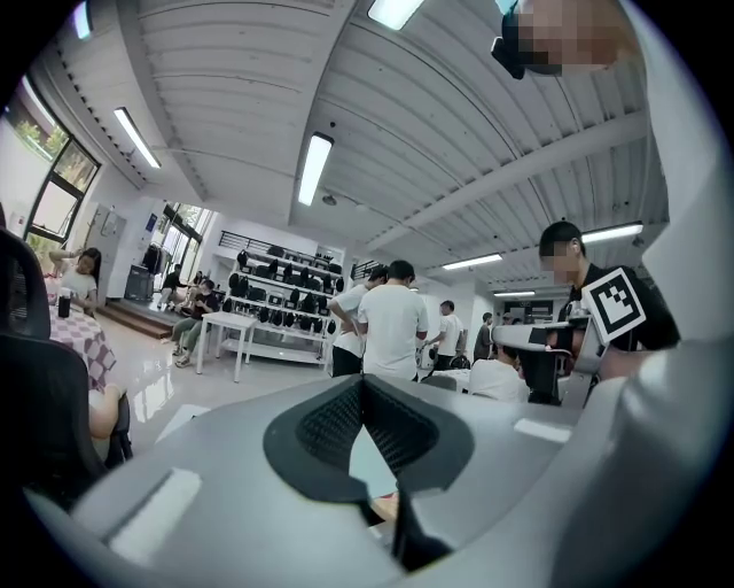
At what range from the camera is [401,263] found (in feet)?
4.29

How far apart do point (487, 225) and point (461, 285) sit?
290.1 cm

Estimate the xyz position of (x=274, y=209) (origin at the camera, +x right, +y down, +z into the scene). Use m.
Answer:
(-1.851, -1.670, 3.128)

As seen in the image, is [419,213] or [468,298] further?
[468,298]

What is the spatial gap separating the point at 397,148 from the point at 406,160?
0.19 metres

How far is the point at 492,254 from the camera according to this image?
2639 mm

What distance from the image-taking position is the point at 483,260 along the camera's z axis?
2815mm

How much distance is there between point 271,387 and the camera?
6.713ft

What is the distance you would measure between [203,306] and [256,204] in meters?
2.20

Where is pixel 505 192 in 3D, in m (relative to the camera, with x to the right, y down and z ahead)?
(1.804, -1.270, 1.687)

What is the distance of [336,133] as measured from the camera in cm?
145.2

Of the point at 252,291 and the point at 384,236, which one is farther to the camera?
the point at 384,236

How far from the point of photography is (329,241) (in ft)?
12.80

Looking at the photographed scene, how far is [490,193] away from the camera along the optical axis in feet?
5.38

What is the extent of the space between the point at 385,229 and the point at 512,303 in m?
5.14

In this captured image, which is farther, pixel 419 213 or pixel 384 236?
pixel 384 236

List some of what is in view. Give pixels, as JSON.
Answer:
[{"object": "ribbed ceiling", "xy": [483, 138]}]

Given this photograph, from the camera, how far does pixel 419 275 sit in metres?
4.89
